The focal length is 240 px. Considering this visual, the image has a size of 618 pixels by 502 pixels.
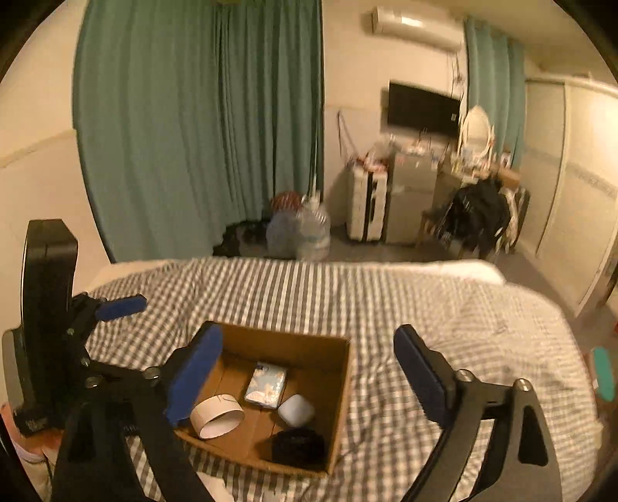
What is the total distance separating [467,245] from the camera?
3.853ft

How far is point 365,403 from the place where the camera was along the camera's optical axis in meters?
0.312

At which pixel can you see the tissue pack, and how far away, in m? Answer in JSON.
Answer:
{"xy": [265, 384], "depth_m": 0.335}

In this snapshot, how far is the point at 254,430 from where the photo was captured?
0.954ft

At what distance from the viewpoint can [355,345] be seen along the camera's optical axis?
39.9cm

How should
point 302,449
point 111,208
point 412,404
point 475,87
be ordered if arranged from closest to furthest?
point 302,449 < point 412,404 < point 111,208 < point 475,87

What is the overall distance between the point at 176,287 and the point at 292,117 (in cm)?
203.3

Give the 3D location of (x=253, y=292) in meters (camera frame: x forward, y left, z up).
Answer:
(0.510, 0.119, -0.072)

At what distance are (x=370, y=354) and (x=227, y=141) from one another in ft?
7.065

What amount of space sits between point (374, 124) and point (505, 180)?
1323 millimetres

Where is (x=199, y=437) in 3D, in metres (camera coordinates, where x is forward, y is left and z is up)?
(0.259, 0.166, -0.272)

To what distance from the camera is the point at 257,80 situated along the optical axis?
67.29 inches

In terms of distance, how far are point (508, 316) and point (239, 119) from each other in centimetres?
233.6

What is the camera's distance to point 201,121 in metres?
1.484

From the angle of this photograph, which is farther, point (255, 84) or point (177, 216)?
point (255, 84)

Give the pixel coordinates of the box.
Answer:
(340,386)

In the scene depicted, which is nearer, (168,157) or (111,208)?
(111,208)

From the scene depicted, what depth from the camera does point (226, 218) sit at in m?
2.170

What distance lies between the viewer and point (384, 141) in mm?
1882
